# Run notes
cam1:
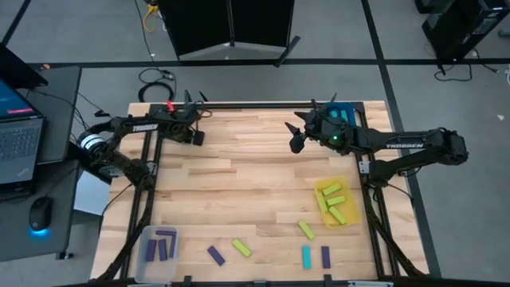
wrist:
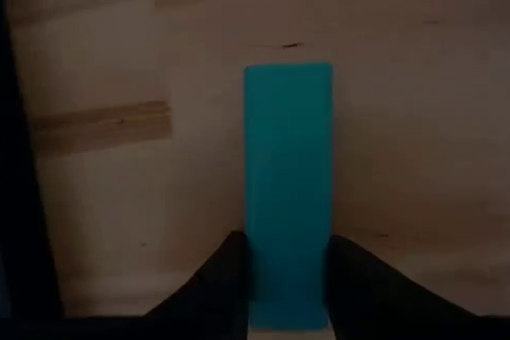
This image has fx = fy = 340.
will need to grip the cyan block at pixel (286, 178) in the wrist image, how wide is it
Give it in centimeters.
2.2cm
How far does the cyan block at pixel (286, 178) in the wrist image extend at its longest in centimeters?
6.9cm
